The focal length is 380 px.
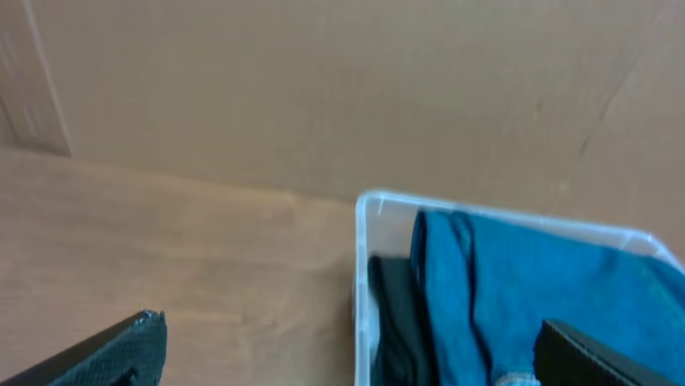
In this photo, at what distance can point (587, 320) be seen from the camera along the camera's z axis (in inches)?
14.64

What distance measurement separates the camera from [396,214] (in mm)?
465

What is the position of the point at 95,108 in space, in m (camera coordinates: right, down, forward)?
(-0.379, -0.129, 0.592)

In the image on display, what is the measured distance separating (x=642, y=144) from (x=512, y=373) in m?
0.495

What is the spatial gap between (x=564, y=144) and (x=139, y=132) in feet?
2.182

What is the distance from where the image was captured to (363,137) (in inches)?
23.29

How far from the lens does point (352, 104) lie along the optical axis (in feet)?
1.846

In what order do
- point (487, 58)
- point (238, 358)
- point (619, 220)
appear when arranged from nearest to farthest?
point (238, 358) → point (487, 58) → point (619, 220)

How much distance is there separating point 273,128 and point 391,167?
0.195m

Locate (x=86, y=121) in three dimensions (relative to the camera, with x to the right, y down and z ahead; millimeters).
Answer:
(-402, -112, 605)

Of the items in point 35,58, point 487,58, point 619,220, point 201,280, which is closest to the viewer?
point 201,280

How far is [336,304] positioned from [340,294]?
17 millimetres

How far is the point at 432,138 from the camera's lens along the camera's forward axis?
0.587 metres

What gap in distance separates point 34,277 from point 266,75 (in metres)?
0.379

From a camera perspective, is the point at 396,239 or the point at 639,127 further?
the point at 639,127

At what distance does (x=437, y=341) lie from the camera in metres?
0.313

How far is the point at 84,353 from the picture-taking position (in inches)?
2.77

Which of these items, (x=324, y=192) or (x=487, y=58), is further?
(x=324, y=192)

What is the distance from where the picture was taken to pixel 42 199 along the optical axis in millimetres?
553

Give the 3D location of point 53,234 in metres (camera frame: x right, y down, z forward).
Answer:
(-0.379, 0.055, 0.504)

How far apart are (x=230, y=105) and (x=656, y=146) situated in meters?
0.654

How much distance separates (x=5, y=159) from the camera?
0.611 m

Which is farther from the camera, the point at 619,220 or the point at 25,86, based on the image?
the point at 619,220
